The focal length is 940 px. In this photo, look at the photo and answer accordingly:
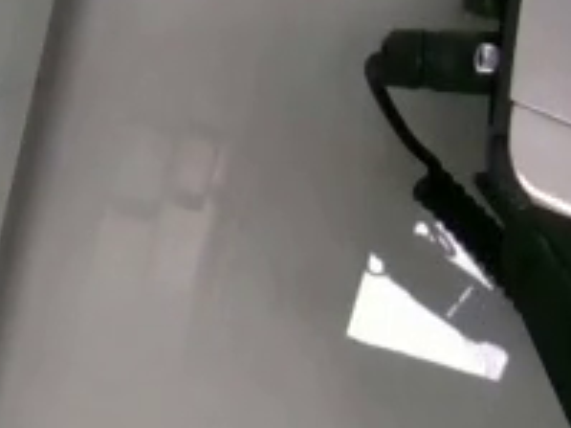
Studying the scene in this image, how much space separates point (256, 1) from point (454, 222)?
0.720ft

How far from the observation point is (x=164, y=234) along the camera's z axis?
2.174 ft

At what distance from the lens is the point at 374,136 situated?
2.113ft

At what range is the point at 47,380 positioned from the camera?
67.6cm

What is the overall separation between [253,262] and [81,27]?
0.663 feet

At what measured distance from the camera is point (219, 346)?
0.656 m

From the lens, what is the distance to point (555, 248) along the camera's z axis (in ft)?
0.456

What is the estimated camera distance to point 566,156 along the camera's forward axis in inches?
16.31

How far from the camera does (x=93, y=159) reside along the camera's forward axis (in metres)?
0.676

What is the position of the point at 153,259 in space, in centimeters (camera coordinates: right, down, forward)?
(-9.4, 3.2, 66.4)

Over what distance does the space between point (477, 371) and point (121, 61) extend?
316 mm

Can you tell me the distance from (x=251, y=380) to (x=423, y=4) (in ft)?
0.876

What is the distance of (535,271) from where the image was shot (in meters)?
0.141

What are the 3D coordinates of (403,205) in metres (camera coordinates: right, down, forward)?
(0.071, -0.004, 0.639)

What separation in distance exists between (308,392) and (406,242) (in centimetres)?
11.7

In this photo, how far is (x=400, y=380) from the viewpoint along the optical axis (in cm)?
63.8

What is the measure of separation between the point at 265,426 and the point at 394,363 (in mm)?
96

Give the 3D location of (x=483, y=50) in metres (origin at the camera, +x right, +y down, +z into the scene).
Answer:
(0.079, -0.067, 0.429)
